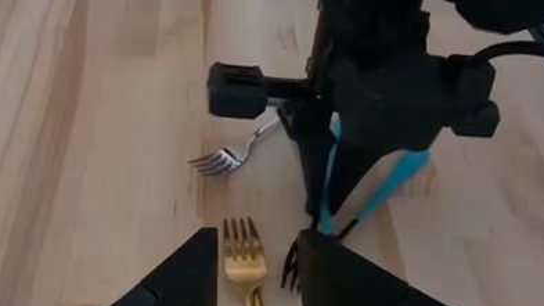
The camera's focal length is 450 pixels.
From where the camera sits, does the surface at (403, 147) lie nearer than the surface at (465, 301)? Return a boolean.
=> True
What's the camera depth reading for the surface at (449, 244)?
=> 33.2 cm
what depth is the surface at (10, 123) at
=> 35.9 cm
